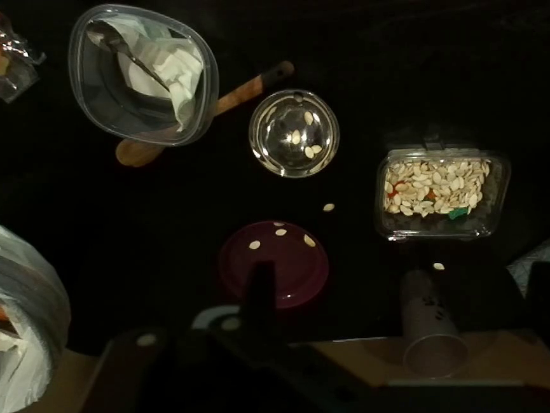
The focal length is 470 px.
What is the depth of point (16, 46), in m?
0.613
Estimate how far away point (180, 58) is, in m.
0.591
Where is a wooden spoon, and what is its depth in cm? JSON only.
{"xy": [241, 96], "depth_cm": 64.4}
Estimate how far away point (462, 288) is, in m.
0.852
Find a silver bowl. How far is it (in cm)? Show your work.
Location: (276, 141)
Endpoints: (261, 101), (326, 166)
Apparent size = sqrt((326 - 261)**2 + (166 - 101)**2) = 92 px
Real size ~ 12.2 cm
Distance = focal length * real size / apparent size = 470 * 12.2 / 92 = 62.3 cm
